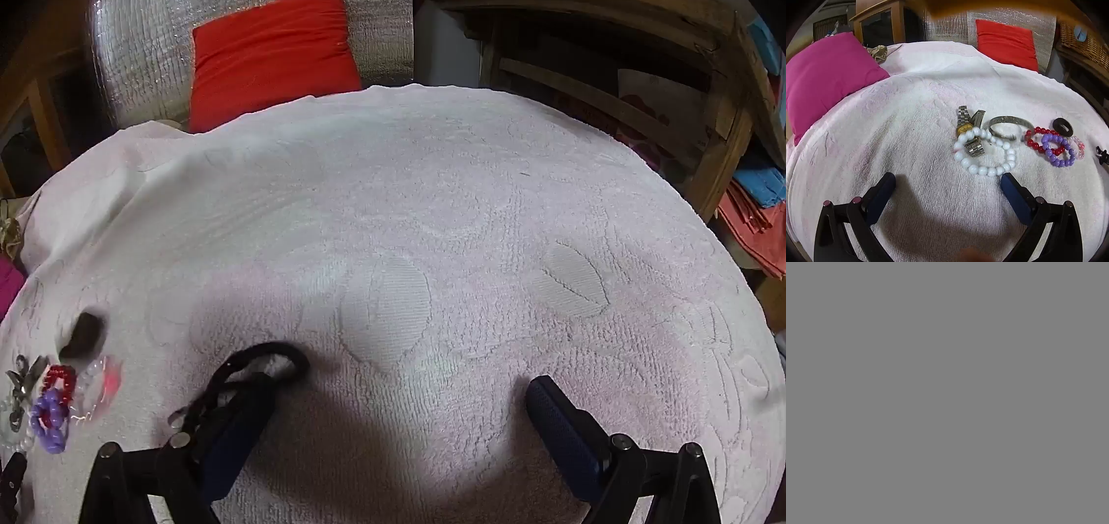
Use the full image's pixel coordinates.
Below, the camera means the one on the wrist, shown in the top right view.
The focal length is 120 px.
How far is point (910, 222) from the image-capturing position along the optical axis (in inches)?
3.08

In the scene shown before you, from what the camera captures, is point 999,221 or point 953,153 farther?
point 953,153

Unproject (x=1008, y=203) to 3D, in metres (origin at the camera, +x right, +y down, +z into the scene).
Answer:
(0.057, 0.061, 0.094)

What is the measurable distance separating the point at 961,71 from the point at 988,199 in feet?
1.162

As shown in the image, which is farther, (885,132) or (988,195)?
(885,132)

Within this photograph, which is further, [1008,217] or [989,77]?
[989,77]

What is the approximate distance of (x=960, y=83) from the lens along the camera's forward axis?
0.258m

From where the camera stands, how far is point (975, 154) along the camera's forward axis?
0.426 ft

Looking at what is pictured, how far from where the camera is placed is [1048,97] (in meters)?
0.286

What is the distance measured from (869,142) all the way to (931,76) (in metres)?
0.224

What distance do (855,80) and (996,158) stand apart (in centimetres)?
38.9

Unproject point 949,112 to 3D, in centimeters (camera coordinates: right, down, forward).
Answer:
(0.3, -3.7, 17.6)

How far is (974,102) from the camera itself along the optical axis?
0.199 m

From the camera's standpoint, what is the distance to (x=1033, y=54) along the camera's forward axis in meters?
0.533

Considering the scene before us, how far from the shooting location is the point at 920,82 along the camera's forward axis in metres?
0.240

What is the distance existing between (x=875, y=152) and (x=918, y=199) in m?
0.070

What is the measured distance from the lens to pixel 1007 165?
119mm
